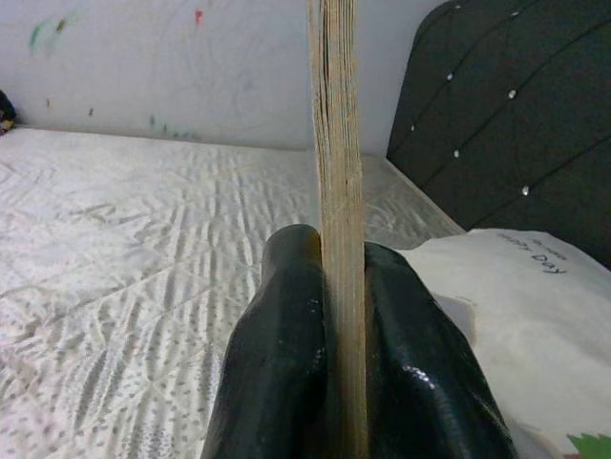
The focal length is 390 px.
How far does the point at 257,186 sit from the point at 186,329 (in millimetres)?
564

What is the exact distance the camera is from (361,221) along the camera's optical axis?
77 millimetres

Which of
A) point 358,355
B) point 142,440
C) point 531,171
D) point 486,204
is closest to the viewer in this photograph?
point 358,355

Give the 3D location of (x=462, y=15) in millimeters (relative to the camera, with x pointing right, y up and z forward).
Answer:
(433, 582, 1068)

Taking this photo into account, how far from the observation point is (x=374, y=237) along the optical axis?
0.949 meters

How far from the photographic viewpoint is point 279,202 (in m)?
1.032

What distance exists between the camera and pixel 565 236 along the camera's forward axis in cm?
75.4

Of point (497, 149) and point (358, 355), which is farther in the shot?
point (497, 149)

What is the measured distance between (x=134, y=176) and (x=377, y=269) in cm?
107.8

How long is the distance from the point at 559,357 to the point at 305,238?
50.6 centimetres

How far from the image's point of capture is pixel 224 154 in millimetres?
1278

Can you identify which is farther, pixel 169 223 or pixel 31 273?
pixel 169 223

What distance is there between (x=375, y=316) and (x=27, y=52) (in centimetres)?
147.6

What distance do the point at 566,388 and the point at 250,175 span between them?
0.920 m

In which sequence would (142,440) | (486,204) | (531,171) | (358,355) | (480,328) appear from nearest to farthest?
(358,355) < (142,440) < (480,328) < (531,171) < (486,204)

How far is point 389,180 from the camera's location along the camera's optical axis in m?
1.287

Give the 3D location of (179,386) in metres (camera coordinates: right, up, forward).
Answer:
(-0.167, -0.211, 0.509)

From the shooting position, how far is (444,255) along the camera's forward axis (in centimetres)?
69.3

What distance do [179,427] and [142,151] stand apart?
0.935 m

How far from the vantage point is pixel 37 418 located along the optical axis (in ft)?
1.470

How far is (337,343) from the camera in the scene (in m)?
0.072

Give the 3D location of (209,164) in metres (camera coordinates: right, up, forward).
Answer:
(-0.293, 0.187, 1.178)

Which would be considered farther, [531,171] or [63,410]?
[531,171]
